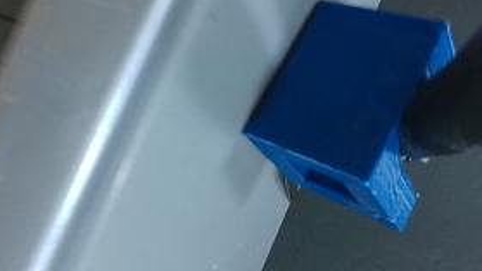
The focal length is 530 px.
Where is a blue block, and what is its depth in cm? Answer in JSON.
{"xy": [325, 121], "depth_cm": 14.8}
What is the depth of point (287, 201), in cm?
25.4
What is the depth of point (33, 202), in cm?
9.6
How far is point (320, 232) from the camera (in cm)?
39.8
